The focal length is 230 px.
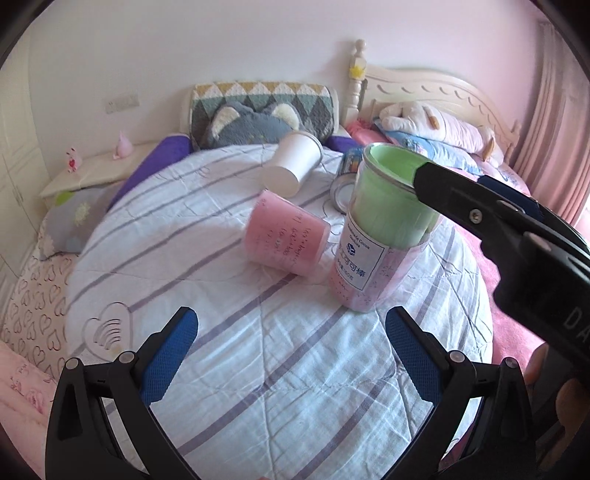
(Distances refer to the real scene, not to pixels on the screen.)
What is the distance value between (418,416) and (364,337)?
0.089 meters

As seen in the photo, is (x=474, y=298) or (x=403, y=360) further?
(x=474, y=298)

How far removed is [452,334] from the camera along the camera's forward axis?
6.63 inches

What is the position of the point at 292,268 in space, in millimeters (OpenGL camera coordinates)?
(3, -22, -200)

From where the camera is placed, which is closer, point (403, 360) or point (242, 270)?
point (403, 360)

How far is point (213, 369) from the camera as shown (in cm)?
14.5

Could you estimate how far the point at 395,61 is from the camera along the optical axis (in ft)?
2.808

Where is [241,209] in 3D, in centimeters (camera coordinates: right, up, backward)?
(-6.2, 4.2, -28.3)

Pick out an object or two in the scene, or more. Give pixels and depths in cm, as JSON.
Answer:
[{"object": "pink translucent plastic cup", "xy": [285, 238], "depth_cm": 18.7}, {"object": "white paper cup", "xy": [291, 168], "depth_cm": 27.7}]

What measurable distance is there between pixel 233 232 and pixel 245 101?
2.859ft

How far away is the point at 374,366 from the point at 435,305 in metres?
0.097

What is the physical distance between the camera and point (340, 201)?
27.9cm

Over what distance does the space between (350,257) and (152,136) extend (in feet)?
4.506

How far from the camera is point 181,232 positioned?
244mm

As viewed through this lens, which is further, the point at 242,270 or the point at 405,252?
the point at 242,270

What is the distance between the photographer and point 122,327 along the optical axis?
0.152 meters

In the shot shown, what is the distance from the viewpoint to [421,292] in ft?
0.676

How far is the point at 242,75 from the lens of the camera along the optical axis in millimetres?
906
